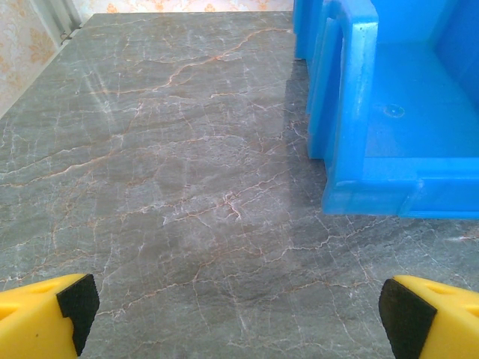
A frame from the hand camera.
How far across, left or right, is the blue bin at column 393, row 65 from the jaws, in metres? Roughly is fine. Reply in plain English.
About 0.15 metres right, I think.
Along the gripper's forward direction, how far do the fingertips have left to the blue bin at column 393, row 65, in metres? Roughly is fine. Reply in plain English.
0.24 metres along the approach axis.
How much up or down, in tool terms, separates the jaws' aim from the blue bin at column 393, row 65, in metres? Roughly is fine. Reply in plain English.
Shift 0.05 metres up to line up.
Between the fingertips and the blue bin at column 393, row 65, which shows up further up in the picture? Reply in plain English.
The blue bin at column 393, row 65 is further up in the picture.
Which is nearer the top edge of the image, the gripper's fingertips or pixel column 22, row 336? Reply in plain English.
The gripper's fingertips are closer to the top edge than pixel column 22, row 336.
